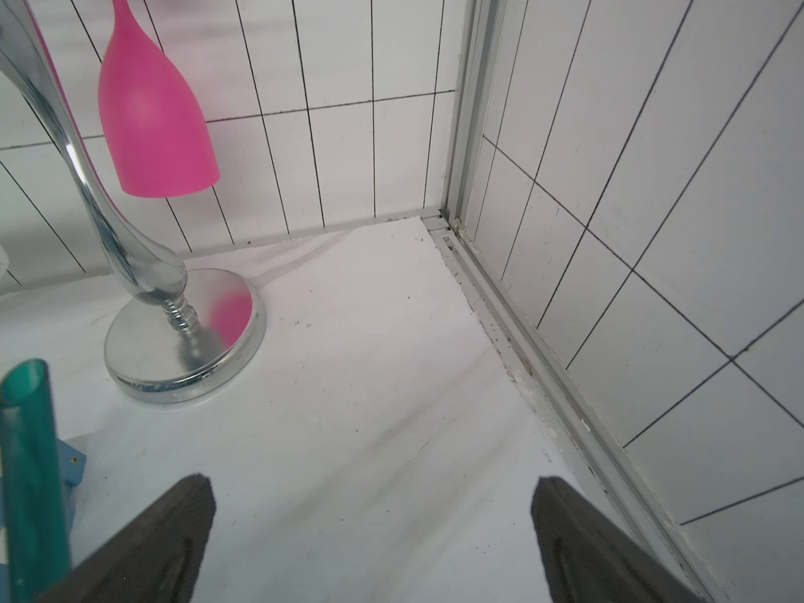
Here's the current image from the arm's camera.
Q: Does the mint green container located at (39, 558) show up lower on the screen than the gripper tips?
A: Yes.
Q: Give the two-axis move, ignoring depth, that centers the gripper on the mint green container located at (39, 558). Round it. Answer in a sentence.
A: Shift it 11 cm to the left and 3 cm down.
